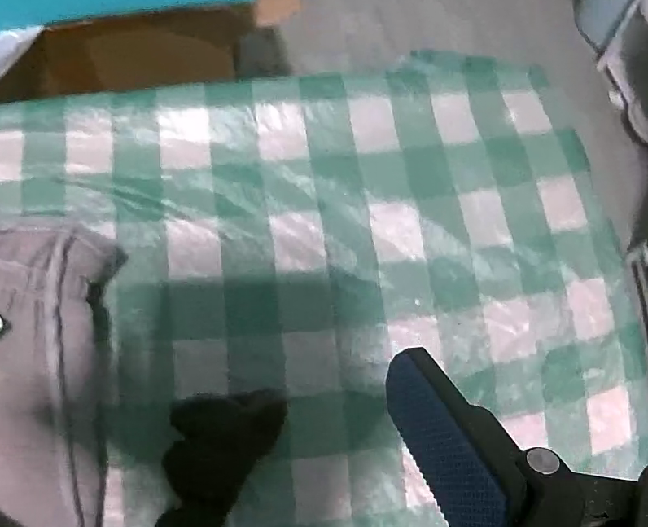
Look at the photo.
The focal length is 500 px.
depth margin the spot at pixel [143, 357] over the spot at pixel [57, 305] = 4.8 cm.
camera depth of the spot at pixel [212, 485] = 21.1 cm.
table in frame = Yep.
